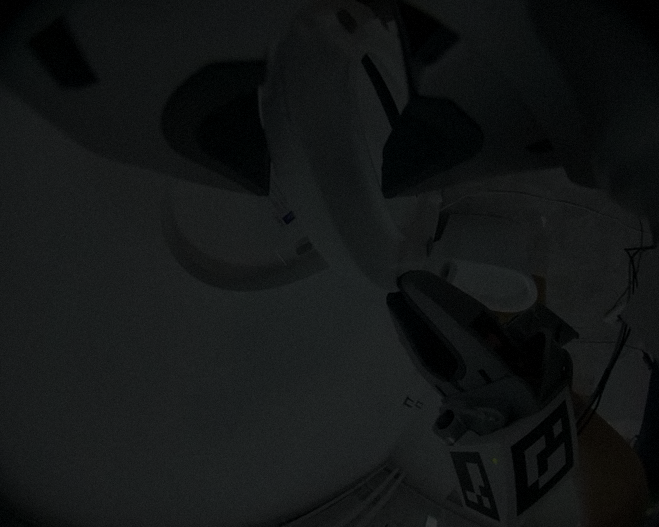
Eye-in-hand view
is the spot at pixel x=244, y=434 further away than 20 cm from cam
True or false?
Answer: True.
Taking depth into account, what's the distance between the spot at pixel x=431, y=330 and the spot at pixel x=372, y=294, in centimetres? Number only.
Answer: 60.9
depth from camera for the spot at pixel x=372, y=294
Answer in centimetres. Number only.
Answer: 74.7
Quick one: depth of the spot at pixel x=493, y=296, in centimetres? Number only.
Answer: 73.6
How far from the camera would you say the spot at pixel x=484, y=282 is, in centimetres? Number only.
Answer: 70.5
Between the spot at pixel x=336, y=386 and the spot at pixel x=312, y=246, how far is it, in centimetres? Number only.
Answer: 66.5
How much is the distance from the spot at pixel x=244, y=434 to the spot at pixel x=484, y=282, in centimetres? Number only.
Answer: 116.6
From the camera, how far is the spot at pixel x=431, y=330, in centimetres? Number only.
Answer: 14.9
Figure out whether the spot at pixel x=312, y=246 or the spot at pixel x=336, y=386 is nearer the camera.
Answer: spot at pixel x=312, y=246
